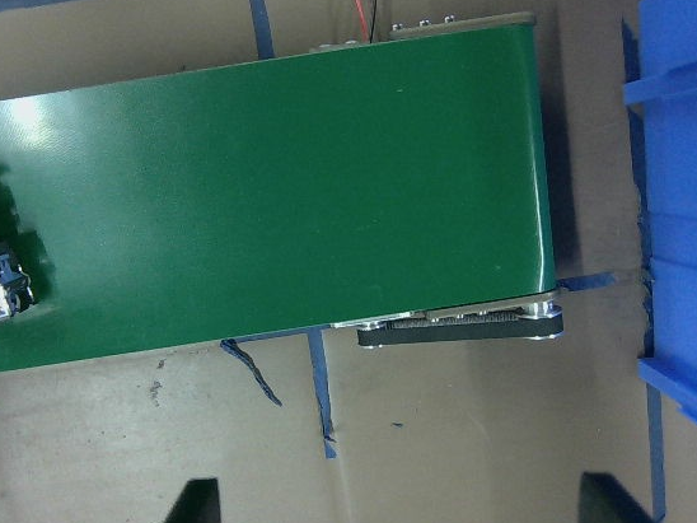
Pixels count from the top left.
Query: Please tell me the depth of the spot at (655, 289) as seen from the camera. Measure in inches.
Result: Around 16.0 in.
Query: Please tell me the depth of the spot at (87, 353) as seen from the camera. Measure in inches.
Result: Around 13.5 in.
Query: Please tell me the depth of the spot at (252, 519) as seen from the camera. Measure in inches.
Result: Around 17.2 in.
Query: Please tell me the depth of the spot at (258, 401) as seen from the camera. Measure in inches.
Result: Around 16.7 in.
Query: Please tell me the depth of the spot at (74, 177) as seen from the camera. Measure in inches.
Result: Around 13.0 in.
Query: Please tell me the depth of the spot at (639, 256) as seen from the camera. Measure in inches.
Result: Around 16.2 in.
